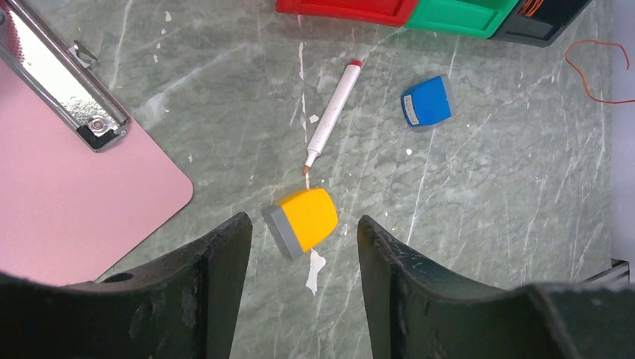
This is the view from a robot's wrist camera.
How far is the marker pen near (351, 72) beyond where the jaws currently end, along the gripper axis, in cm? approximately 17.0 cm
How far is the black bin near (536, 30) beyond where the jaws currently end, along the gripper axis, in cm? approximately 28.8 cm
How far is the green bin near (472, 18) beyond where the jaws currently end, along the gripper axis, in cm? approximately 23.9 cm
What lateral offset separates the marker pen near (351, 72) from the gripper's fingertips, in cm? 3.5 cm to the right
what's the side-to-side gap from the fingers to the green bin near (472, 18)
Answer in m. 0.155 m to the right
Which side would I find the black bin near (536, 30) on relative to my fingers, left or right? right
